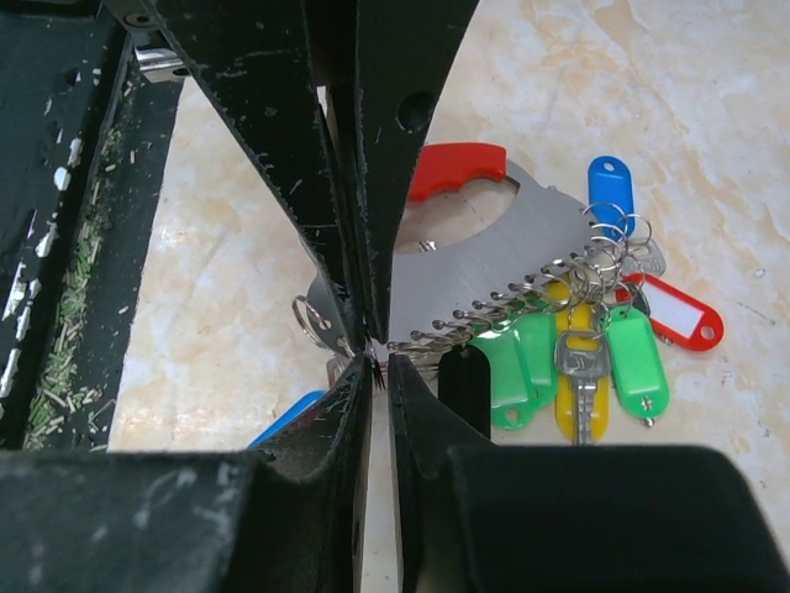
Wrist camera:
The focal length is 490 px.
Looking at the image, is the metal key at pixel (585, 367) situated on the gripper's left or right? For the metal key at pixel (585, 367), it's right.
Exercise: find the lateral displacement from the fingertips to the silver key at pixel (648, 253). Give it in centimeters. Just about 12.7 centimeters to the right.
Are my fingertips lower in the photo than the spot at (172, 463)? No.
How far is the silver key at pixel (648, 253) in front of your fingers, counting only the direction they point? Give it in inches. 3.4 inches.
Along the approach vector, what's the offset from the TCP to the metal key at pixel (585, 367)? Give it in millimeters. Approx. 29 millimeters.
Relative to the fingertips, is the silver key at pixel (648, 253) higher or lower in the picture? In the picture, the silver key at pixel (648, 253) appears higher than the fingertips.
